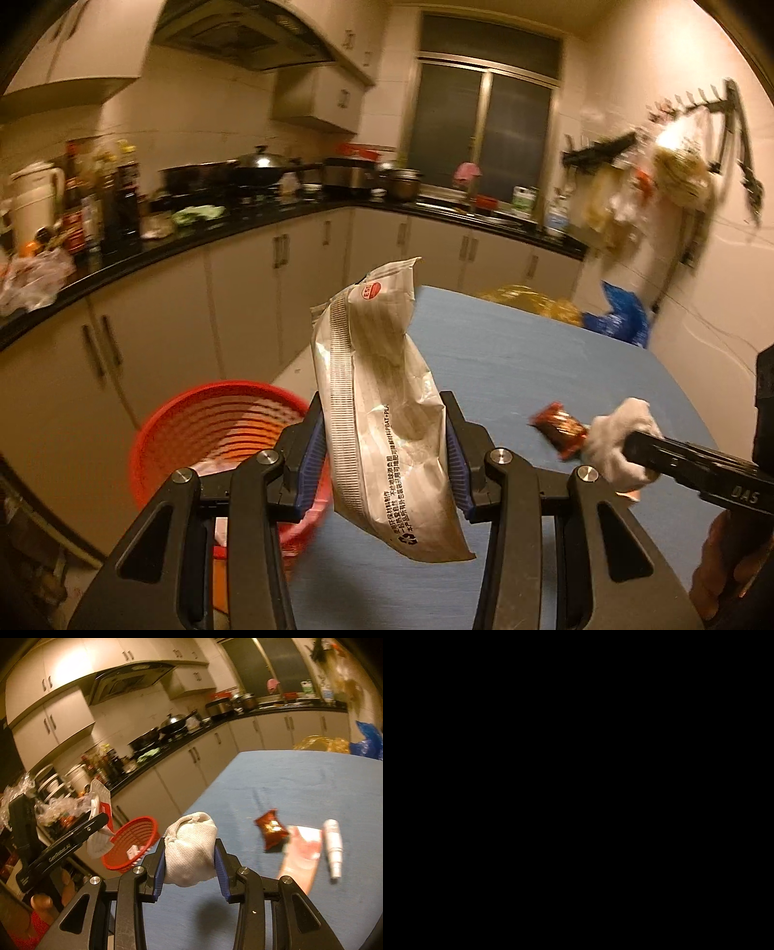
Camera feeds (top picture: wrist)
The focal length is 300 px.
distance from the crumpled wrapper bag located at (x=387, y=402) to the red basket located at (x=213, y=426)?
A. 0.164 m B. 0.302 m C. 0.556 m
B
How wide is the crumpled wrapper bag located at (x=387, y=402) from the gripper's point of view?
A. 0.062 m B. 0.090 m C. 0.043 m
C
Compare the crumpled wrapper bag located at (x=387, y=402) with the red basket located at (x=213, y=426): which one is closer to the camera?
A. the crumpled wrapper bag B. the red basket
A
